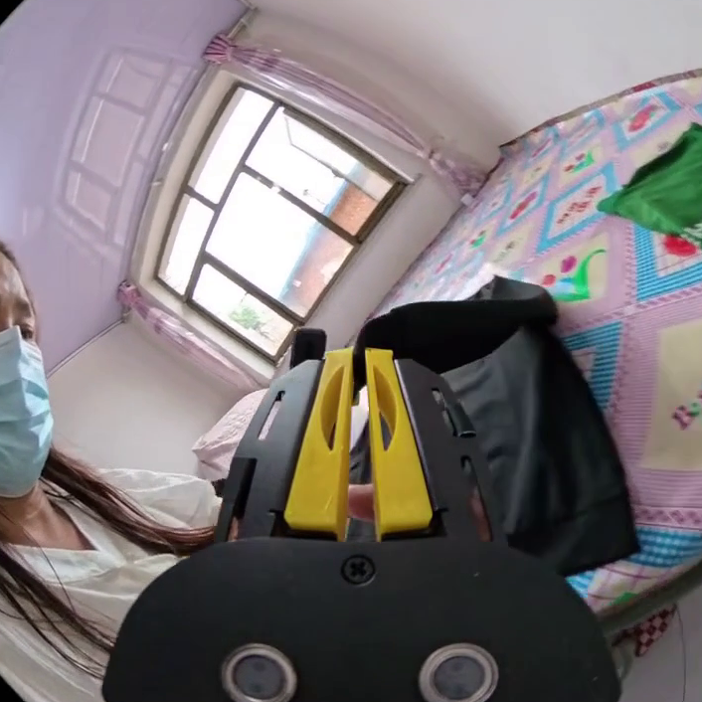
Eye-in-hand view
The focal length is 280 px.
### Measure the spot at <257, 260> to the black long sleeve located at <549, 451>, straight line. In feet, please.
12.3 feet.

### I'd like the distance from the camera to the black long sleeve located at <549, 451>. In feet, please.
1.3 feet.

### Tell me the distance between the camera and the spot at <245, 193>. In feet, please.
10.2 feet.

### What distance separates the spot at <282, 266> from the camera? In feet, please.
11.4 feet.

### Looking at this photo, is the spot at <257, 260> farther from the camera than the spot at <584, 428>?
Yes.

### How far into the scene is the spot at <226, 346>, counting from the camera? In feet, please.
12.7 feet.

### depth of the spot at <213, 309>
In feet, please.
12.8 feet.

